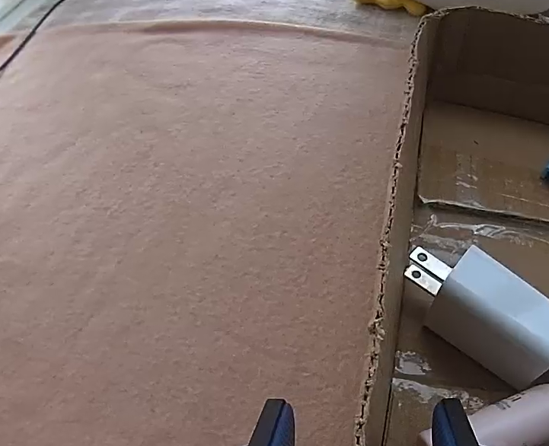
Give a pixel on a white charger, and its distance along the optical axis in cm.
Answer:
[495,314], 13.3 cm

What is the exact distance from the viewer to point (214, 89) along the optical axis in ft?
0.901

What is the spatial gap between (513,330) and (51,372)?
0.182 metres

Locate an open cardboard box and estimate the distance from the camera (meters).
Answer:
(388, 272), 0.123 meters

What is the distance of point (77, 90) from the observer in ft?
0.974

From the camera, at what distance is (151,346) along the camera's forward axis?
0.181 m

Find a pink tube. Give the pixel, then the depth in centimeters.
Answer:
[525, 413], 12.3 centimeters

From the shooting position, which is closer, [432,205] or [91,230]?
[432,205]

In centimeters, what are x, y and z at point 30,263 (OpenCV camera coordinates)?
(-12.5, 1.6, 21.4)

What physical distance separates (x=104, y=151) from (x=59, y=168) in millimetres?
29

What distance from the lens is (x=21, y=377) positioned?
0.179 meters

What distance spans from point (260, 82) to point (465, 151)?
0.417 feet

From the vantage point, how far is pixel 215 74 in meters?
0.285

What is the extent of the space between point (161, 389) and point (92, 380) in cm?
3.2

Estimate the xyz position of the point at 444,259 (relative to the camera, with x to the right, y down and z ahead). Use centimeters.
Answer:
(7.0, 1.5, 18.5)

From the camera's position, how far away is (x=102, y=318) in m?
0.191

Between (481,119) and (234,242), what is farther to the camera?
(481,119)

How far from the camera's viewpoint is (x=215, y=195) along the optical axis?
224mm

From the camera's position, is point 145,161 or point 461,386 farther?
point 145,161

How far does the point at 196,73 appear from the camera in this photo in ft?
0.945
